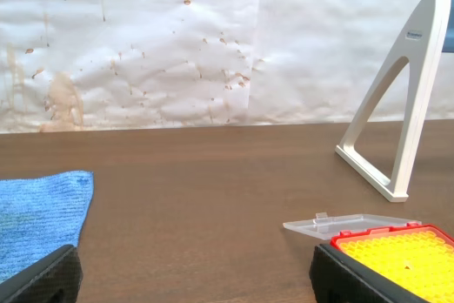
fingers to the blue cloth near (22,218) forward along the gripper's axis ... 8in.
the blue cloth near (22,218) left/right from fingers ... 9in to the left.
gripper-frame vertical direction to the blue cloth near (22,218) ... Down.
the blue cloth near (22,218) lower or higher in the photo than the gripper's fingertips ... Higher.
